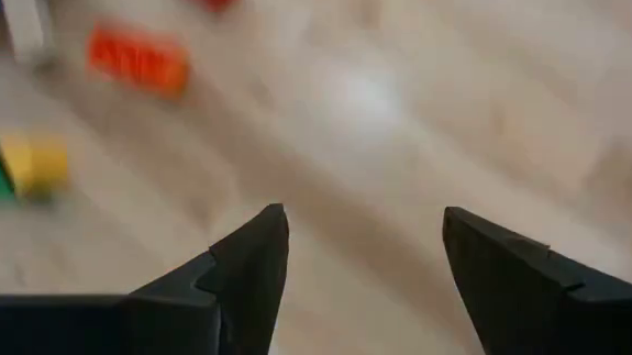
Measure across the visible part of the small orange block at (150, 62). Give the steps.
True size ≈ 7.1 cm
Endpoints: (91, 38), (187, 77)
Apparent size = √((187 - 91)² + (77 - 38)²) = 104 px
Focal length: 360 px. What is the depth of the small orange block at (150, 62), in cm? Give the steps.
Distance from the camera = focal length · true size / apparent size = 360 · 7.1 / 104 = 24.6 cm
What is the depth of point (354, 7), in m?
0.26
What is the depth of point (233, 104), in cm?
26.5
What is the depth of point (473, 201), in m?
0.24
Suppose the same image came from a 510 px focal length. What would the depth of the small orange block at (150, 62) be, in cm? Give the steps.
Distance from the camera = focal length · true size / apparent size = 510 · 7.1 / 104 = 34.8 cm
